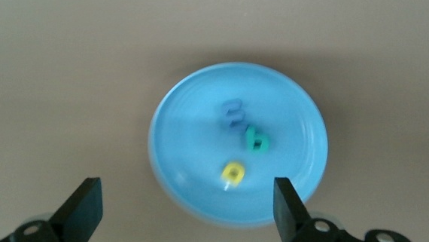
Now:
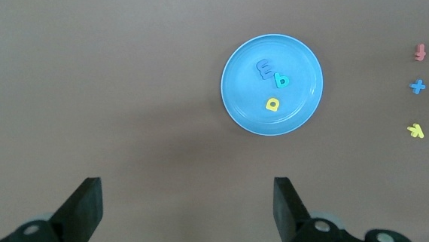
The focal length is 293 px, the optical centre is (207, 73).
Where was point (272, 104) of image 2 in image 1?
[233, 172]
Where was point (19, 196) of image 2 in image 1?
out of view
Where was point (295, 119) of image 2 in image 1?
[262, 207]
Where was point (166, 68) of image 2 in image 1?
[79, 72]
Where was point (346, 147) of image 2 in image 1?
out of view
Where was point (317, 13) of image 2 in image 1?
[353, 47]
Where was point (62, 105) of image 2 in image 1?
out of view
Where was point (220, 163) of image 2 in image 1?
[136, 228]
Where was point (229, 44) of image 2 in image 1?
[184, 61]
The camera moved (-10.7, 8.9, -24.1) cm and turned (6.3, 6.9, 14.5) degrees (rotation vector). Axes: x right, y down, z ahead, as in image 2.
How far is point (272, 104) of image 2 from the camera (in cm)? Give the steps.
Match in image 1: (233, 172)
Lens distortion: small
With the camera's turn undone = (233, 172) rotated by (-6.3, -6.9, -14.5) degrees = (227, 202)
Shift in y = 202 - 104 = 98 px
Pixels from centre = 202 - 73 = 129 px
Depth = (focal length · move down - pixels from centre · move ahead) / shift = (293 · 8.9 - 129 · (-24.1)) / 98 = (2607.7 - (-3108.9)) / 98 = 5716.6 / 98 = 58.3 cm
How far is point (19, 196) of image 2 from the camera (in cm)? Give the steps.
Match in image 1: out of view, so can't triangulate
Estimated depth ≈ 58.5 cm
